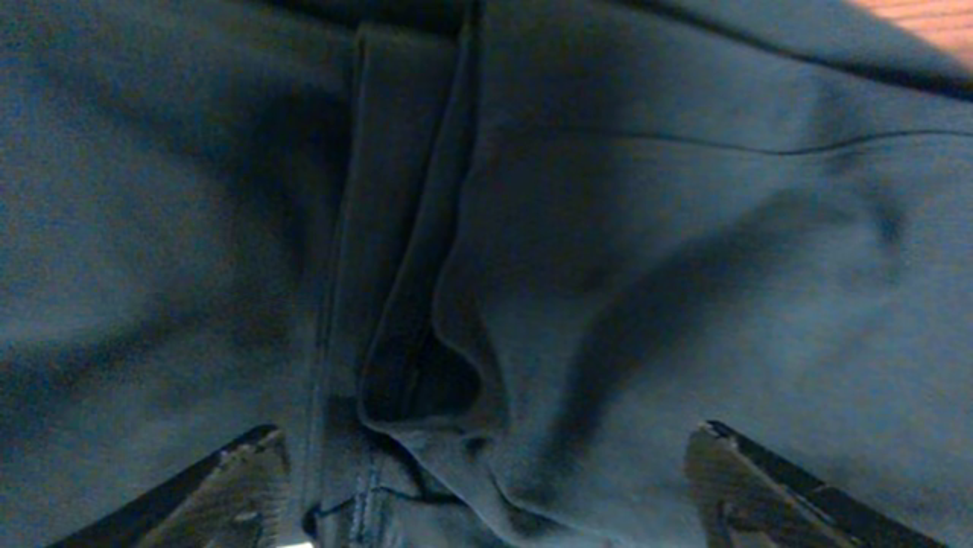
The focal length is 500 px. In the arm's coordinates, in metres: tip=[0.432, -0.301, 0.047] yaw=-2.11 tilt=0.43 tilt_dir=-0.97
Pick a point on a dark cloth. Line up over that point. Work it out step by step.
Dark cloth: pixel (481, 238)
Where the gripper would land: (456, 380)
Gap right in the picture: about 0.008 m
Gap up in the picture: about 0.041 m
Picture right, in the arm's axes = (cos(yaw), sin(yaw)) = (cos(-2.11), sin(-2.11)) = (-0.513, -0.858)
Picture up, in the arm's axes = (-sin(yaw), cos(yaw)) = (0.858, -0.513)
Move = gap right * picture right + gap up * picture up = 0.008 * (-0.513, -0.858) + 0.041 * (0.858, -0.513) = (0.031, -0.028) m
Target = tip + move = (0.432, -0.301) + (0.031, -0.028) = (0.463, -0.329) m
Distance to move = sqrt(0.031^2 + (-0.028)^2) = 0.042 m
Lined up to begin with (within 0.02 m)? 0.042 >= 0.02, so no
